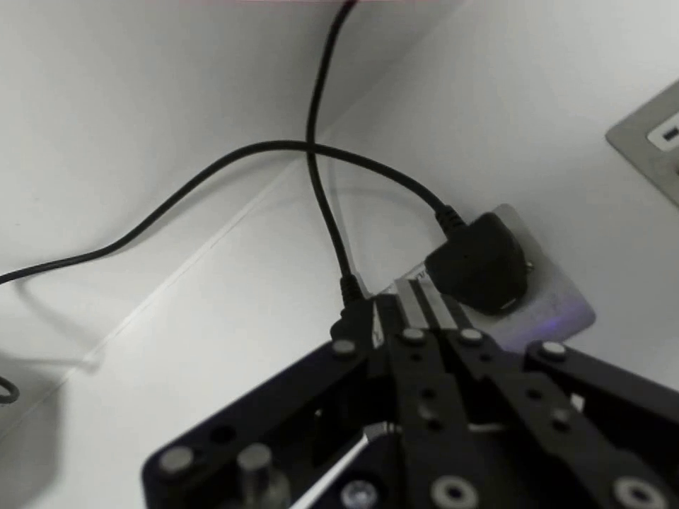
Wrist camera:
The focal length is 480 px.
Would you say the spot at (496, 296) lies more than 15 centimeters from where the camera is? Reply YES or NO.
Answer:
YES.
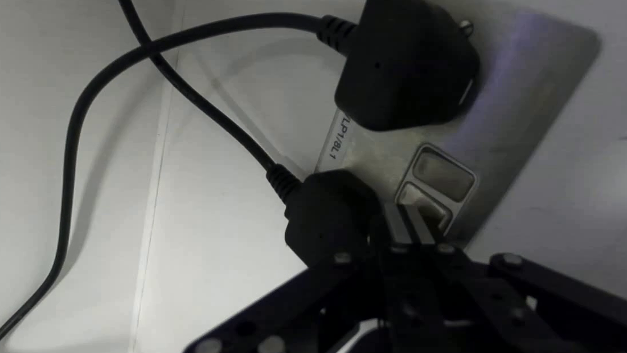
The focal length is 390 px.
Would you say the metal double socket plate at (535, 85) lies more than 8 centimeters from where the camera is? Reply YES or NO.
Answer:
YES.
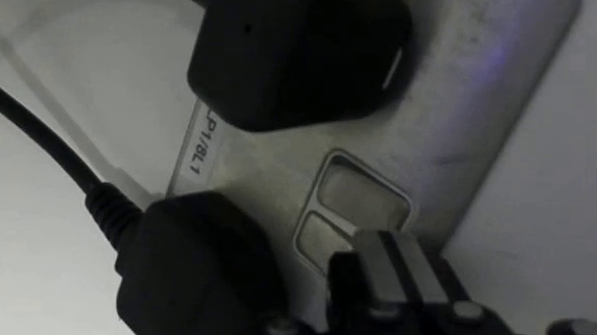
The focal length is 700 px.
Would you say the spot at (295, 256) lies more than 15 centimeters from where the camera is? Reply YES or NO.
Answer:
YES.
